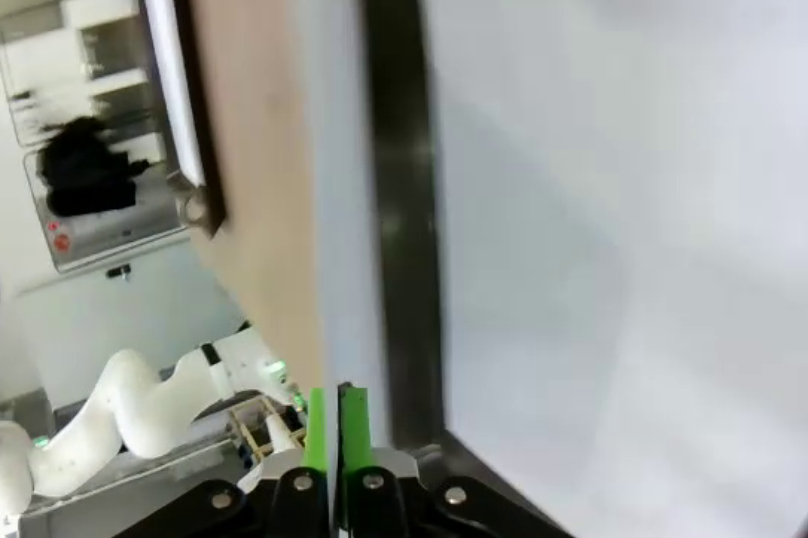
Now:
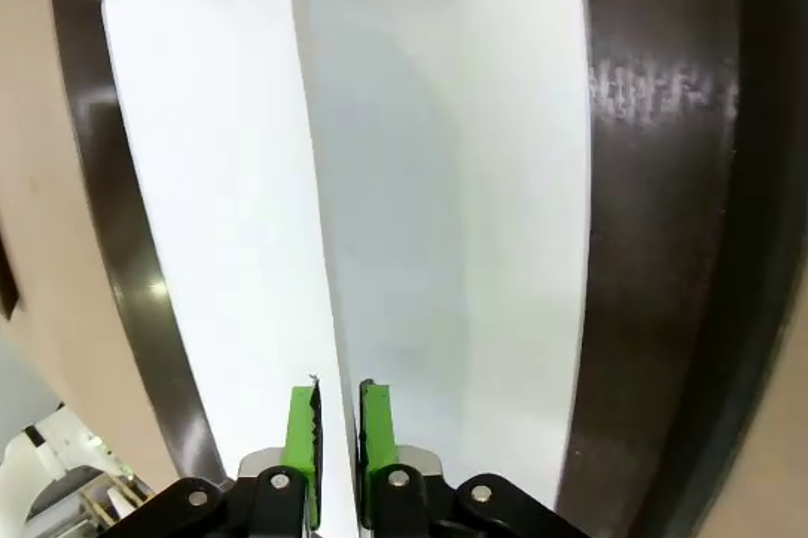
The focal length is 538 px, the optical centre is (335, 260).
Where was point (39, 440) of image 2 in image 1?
[214, 359]
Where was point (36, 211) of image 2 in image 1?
[270, 132]
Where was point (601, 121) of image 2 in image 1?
out of view
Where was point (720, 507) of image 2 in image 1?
out of view
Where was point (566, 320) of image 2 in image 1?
out of view
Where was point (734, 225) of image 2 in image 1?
out of view
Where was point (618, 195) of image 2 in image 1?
out of view
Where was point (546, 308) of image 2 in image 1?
out of view
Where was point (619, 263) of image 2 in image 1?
out of view
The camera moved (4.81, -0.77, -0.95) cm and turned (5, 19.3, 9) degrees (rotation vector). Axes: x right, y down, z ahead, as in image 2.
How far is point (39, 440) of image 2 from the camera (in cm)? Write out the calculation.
In image 1: (214, 359)
Lens distortion: too large to triangulate
Estimated depth ≈ 84.6 cm
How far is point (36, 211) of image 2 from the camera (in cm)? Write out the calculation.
In image 1: (270, 132)
Lens distortion: too large to triangulate
Estimated depth ≈ 43.2 cm
